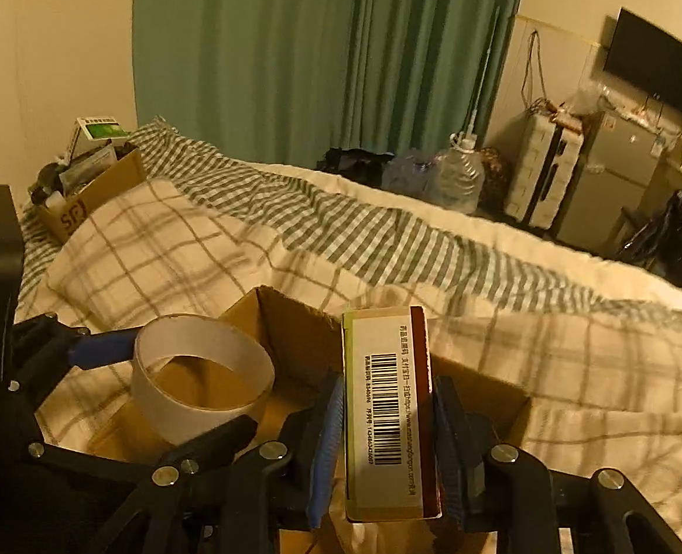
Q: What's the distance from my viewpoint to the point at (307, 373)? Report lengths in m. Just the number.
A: 0.303
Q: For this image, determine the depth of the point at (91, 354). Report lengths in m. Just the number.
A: 0.156
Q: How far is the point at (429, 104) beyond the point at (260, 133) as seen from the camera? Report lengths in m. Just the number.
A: 0.521
